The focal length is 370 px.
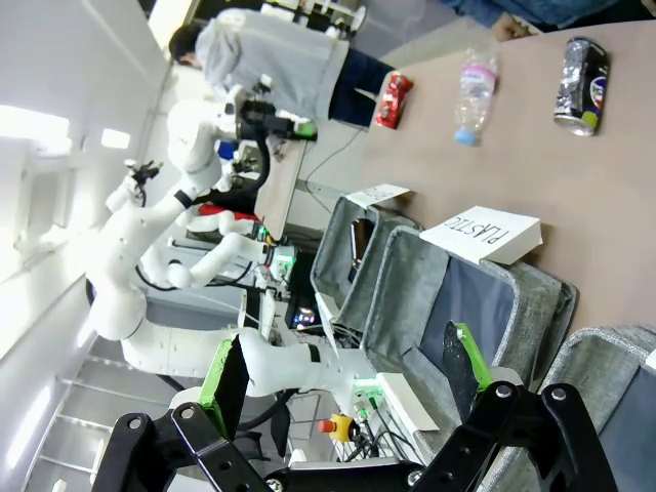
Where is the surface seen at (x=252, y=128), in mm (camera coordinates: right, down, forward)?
(-179, -279, 796)

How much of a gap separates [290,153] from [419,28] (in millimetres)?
1857

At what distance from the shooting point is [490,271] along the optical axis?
0.353 metres

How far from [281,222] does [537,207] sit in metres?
1.588

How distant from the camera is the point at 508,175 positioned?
470 mm

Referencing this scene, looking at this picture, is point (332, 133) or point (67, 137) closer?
point (332, 133)

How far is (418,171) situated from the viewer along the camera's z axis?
69.4 cm

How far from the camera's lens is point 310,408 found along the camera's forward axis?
292.3cm

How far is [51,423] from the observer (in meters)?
2.760

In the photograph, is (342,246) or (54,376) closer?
(342,246)

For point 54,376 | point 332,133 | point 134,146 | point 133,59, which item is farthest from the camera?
point 134,146

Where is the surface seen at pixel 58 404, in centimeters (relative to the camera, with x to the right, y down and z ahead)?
(-299.5, 166.5, 305.6)

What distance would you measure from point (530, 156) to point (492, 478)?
0.389 m

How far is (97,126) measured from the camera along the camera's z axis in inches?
128.07

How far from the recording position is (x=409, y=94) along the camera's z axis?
2.589ft

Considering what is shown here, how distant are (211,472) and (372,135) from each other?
94.5 centimetres

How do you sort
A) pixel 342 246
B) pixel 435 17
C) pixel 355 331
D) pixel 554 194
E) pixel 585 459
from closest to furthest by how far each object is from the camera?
pixel 585 459 < pixel 554 194 < pixel 355 331 < pixel 342 246 < pixel 435 17

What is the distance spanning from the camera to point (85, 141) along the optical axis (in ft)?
9.943

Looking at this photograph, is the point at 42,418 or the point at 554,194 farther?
the point at 42,418

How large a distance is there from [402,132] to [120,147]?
15.152 feet

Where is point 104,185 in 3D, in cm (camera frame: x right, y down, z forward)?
(-277.2, -82.0, 389.9)

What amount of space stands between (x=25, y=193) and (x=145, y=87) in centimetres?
310.5

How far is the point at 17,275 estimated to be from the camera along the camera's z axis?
2.125 meters
